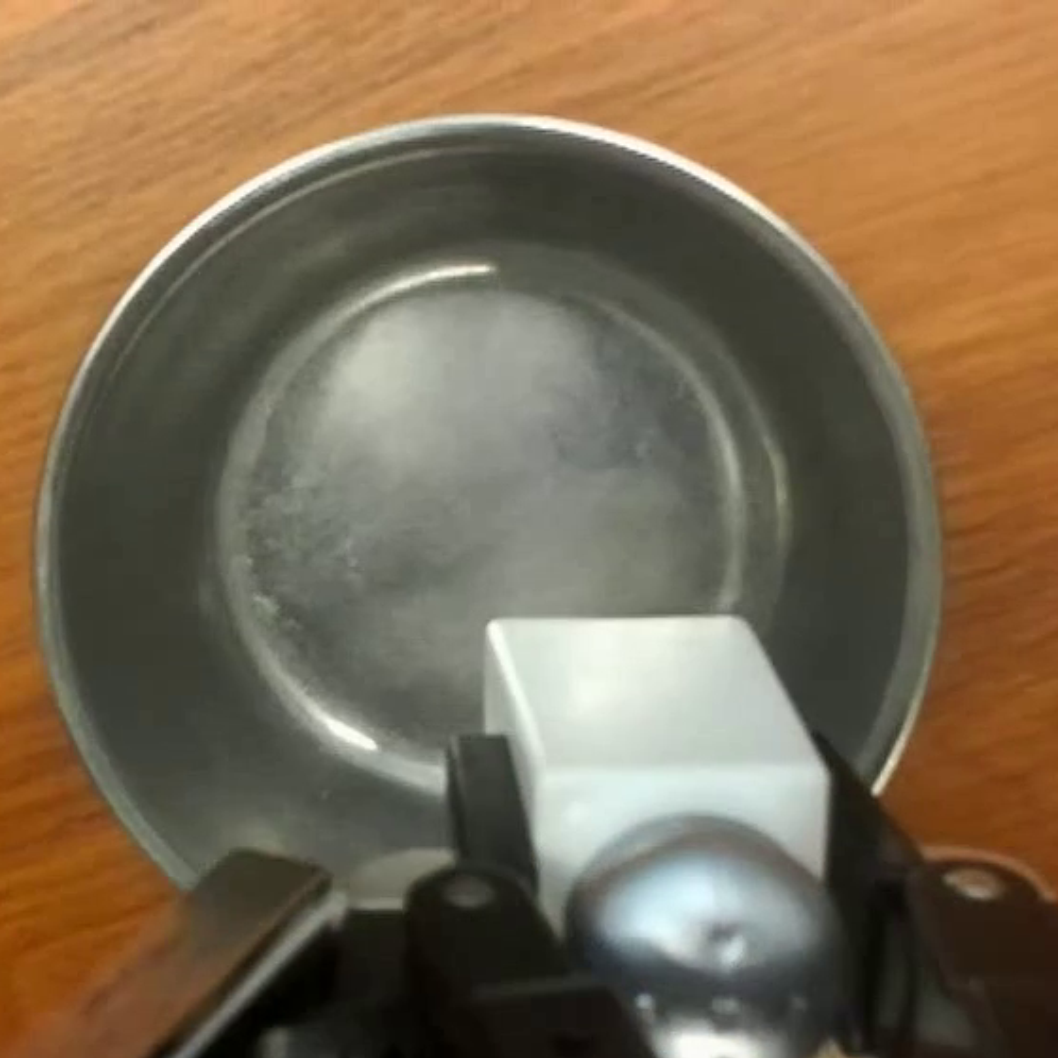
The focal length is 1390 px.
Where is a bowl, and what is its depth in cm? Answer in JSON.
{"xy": [490, 384], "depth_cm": 22.0}
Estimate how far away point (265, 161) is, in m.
0.218
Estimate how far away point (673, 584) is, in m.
0.227
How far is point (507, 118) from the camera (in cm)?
18.5
